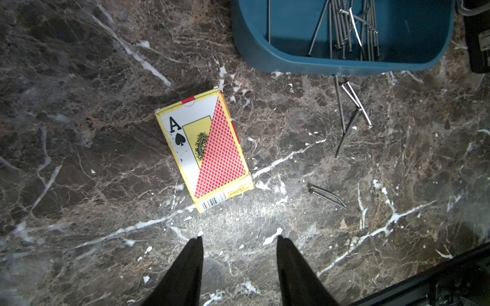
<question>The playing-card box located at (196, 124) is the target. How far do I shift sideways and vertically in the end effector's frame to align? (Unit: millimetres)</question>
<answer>left by 43mm, up by 32mm</answer>
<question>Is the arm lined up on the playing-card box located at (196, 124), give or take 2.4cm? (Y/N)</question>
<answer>N</answer>
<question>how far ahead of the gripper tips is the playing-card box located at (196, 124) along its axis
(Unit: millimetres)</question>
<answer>approx. 98mm</answer>
